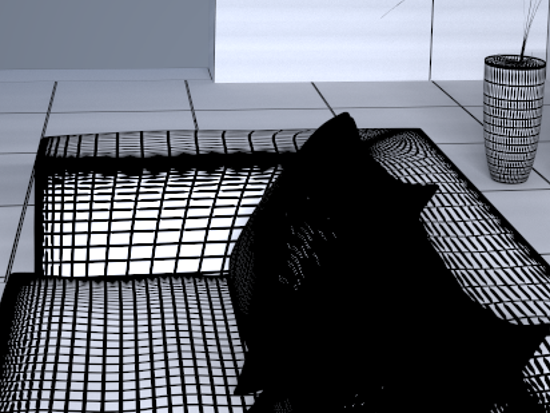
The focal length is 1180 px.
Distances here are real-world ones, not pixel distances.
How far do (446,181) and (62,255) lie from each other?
32.2 inches

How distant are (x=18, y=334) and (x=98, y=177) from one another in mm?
383

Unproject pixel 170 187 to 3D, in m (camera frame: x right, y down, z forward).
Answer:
(-0.22, -0.04, 2.55)

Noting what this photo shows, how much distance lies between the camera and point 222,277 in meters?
2.60

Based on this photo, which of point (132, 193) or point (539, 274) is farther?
point (132, 193)

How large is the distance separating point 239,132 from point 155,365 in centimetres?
69

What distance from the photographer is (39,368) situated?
216 centimetres

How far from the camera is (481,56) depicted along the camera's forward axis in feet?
19.0

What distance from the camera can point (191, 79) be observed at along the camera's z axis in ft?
18.8

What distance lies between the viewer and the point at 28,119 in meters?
4.96

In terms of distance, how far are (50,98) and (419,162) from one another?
3123 millimetres

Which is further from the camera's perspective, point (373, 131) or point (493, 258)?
point (373, 131)

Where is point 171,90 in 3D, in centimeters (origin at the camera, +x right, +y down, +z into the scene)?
(-48, -54, 550)

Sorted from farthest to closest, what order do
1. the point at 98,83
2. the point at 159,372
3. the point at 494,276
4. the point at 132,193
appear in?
1. the point at 98,83
2. the point at 132,193
3. the point at 159,372
4. the point at 494,276

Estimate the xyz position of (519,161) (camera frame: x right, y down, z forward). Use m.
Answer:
(0.86, -0.15, 4.14)

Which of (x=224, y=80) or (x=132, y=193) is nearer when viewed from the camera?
(x=132, y=193)

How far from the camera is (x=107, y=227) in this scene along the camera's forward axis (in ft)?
8.39

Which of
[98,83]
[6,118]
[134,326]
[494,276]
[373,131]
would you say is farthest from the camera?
[98,83]

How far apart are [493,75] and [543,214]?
514mm

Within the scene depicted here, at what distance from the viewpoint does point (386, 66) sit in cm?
574

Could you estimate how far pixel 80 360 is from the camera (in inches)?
86.7

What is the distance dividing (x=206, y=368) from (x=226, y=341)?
0.44ft

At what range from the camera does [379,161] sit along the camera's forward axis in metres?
2.52
